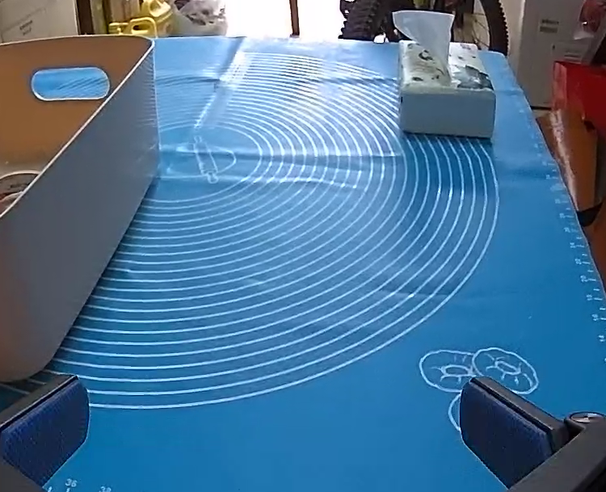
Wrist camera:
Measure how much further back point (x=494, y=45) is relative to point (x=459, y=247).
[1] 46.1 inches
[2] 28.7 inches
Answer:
1
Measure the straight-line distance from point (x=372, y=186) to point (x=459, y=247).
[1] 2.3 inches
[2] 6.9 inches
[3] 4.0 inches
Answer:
3
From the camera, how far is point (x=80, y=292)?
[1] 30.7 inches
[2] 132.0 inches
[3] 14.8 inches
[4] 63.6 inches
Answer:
3
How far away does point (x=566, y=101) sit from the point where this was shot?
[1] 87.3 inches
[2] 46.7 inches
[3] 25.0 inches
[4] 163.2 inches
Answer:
2
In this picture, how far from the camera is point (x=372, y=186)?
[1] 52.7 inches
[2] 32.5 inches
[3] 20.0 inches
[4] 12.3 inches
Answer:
3
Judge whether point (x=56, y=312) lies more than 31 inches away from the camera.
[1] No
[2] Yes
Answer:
1
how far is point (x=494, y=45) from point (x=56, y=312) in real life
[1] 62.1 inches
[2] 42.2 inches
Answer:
1
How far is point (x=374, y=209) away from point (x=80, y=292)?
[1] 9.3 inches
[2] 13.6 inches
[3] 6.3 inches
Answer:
1
